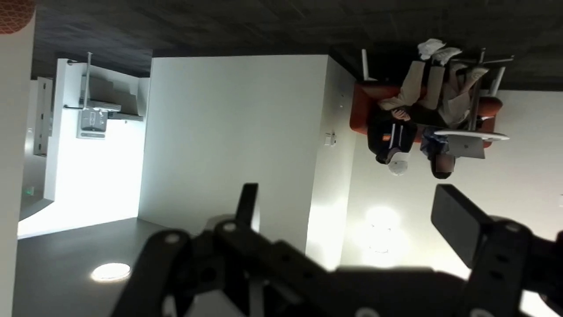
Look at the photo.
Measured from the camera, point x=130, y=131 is 4.08 m away.
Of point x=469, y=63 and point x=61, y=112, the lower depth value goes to point x=469, y=63.
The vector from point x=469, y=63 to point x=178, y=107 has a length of 1.92 m.
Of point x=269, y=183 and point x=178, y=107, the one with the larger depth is point x=178, y=107.
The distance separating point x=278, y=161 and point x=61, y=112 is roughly 2.83 m.
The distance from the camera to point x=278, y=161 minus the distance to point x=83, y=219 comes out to -1.75 m.
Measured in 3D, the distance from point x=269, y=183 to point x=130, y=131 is 2.80 m.
